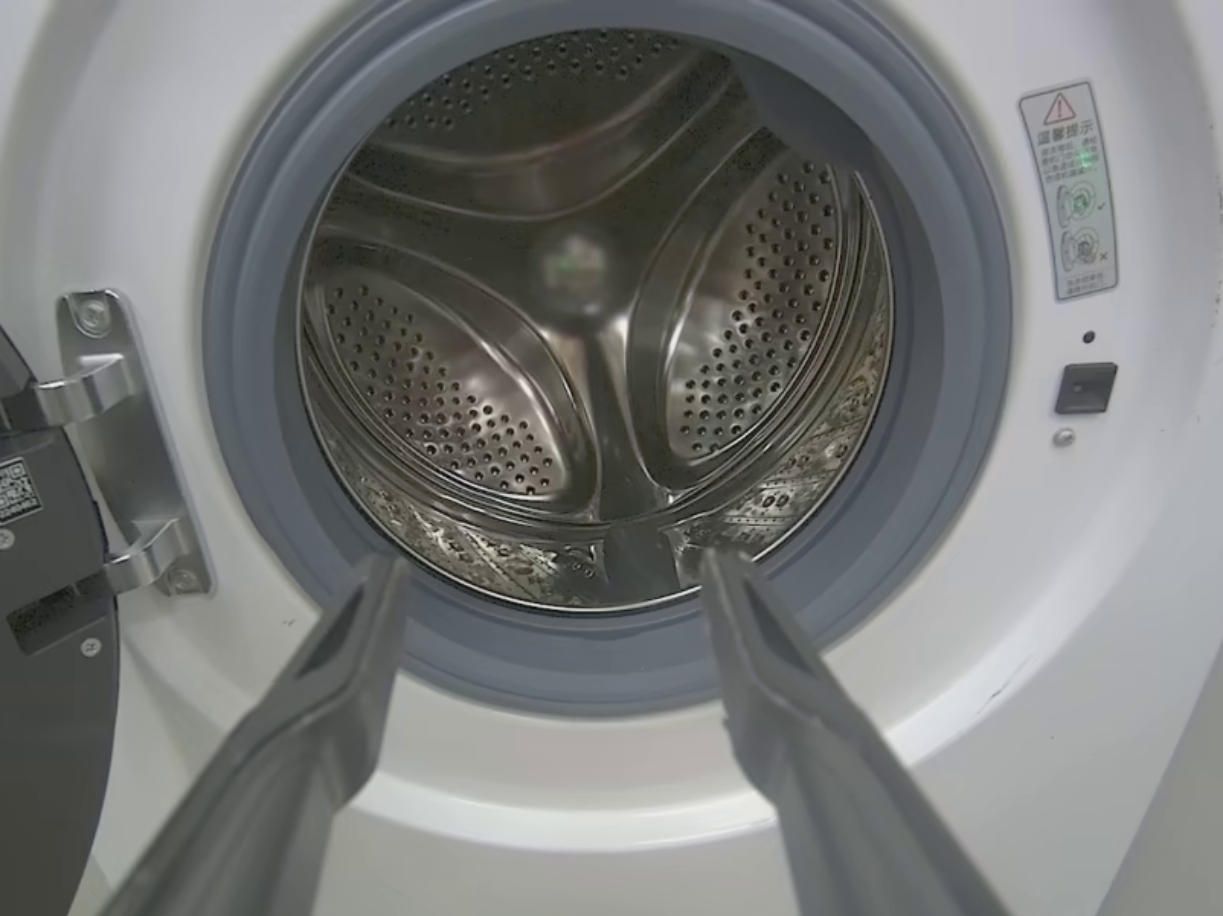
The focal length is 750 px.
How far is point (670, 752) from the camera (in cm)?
42.5
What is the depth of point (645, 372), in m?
0.716
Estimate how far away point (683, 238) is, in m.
0.663
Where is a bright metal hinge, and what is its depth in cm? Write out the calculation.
Position in the image: (96, 401)
Edge pixels: (56, 318), (140, 587)
Size in pixels = √((140 - 56)² + (587 - 318)²) = 282 px
Real size ≈ 11.7 cm
Distance from the camera = focal length × real size / size in pixels = 750 × 11.7 / 282 = 31.1 cm
